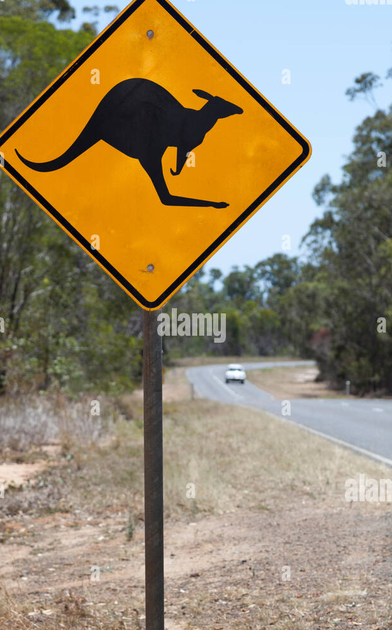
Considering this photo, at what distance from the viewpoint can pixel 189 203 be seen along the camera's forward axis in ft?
9.33

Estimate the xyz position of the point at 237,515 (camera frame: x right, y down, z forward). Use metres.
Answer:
(0.46, 2.20, 8.60)

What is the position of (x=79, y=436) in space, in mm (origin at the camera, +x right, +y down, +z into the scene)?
(-2203, 2304, 14889)

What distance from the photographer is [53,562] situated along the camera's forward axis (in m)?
7.26

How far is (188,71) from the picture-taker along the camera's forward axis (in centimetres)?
288

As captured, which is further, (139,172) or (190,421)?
(190,421)

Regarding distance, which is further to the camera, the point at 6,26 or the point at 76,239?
the point at 6,26

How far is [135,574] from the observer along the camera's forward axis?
21.8 feet

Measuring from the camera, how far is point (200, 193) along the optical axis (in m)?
2.84

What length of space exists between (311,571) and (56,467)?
7.05m

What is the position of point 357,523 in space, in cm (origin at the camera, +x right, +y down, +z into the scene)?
(156, 202, 758)

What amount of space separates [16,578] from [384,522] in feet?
11.4

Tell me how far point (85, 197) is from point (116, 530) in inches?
246

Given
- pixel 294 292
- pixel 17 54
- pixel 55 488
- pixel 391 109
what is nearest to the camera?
pixel 55 488

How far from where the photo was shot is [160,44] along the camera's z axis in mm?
2869

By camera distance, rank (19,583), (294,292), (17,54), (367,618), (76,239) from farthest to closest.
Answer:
(294,292) > (17,54) > (19,583) > (367,618) > (76,239)

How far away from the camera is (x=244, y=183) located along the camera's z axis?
288 cm

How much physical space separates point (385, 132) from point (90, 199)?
38209 millimetres

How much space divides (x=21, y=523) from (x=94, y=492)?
1442 mm

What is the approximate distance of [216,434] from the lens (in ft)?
54.0

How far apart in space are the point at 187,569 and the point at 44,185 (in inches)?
186

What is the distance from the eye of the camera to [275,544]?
7.08m
